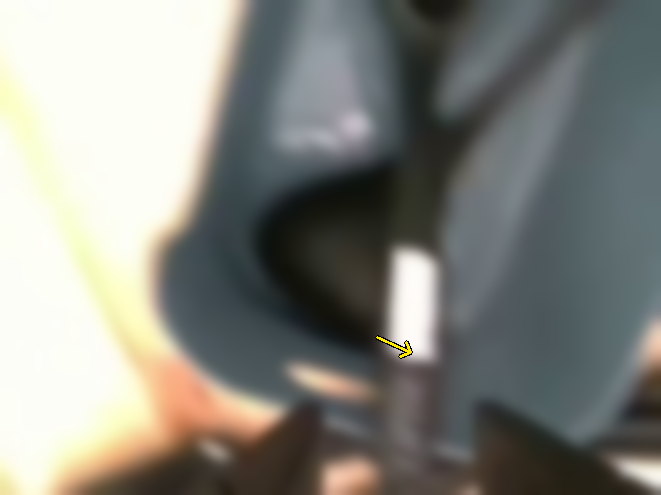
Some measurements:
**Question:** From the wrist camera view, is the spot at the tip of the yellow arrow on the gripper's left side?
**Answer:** no

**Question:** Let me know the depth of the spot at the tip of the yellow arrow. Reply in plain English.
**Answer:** It's 0.208 meters away.

